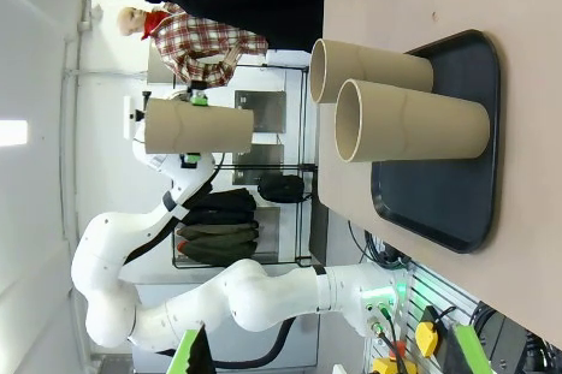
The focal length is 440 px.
Tell me if the cup near column 383, row 123 would slide into a 100mm opening without touching the sides. Reply YES or NO. Answer: YES.
Measure the cup near column 383, row 123 for me, longest side. In mm, please. Answer: ~173mm.
Find the depth of the tray near column 439, row 199. In mm, please. Answer: ~564mm.
How far is the cup near column 383, row 123 from me, looking through this camera (mm)? Answer: ~407mm.
